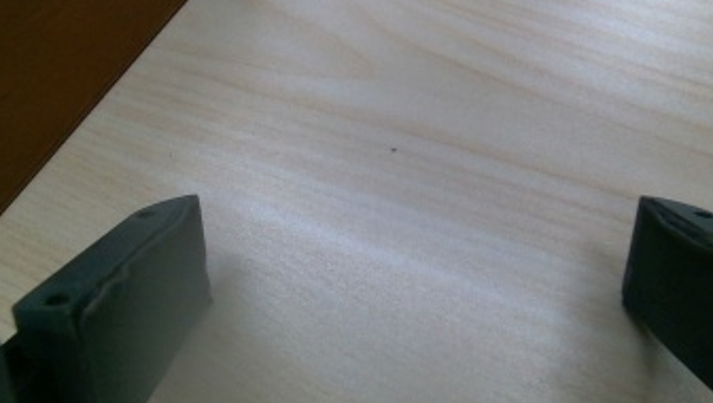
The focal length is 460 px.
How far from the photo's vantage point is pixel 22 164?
0.110m

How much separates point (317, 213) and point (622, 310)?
0.231 ft

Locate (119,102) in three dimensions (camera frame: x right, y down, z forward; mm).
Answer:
(-63, -26, 124)

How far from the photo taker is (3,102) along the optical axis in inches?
3.94

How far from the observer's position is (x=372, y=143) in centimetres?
11.7

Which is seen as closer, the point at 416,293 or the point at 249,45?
the point at 416,293

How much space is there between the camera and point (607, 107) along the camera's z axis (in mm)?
120

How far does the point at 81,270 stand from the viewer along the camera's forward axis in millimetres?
62

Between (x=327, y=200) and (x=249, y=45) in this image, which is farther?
(x=249, y=45)

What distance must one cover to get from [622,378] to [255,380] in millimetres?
74

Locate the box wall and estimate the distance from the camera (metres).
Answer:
(35, 51), 0.103 metres

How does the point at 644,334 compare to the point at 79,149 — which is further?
the point at 79,149

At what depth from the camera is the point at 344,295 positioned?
0.328ft

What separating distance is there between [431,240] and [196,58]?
0.083 m

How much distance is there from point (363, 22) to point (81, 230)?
0.092 m

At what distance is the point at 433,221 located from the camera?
4.21 inches

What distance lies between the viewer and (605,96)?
0.121 m

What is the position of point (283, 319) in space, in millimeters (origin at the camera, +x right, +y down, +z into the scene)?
(-15, 25, 98)
